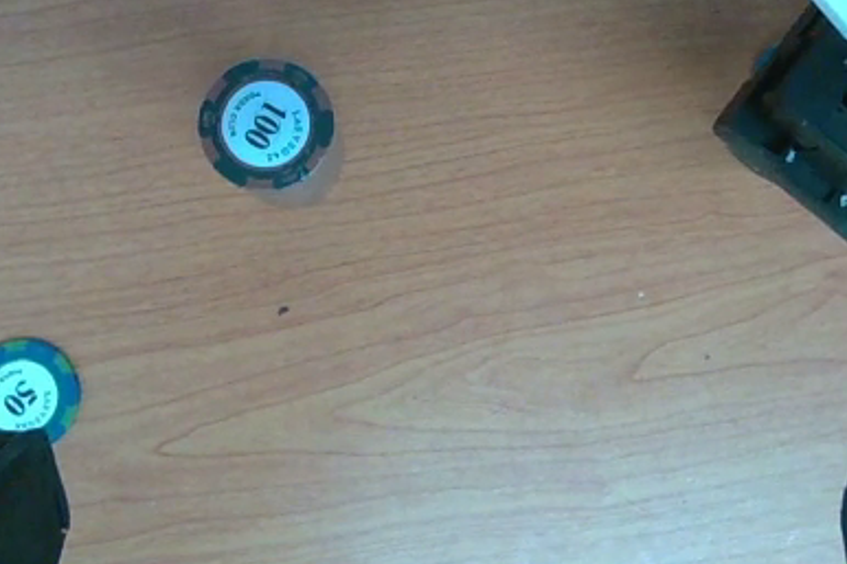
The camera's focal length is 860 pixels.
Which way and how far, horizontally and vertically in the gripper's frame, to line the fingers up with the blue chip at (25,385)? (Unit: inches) Left by 6.0 in, down by 4.9 in
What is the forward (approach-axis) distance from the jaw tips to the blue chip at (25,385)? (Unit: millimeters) About 171 mm
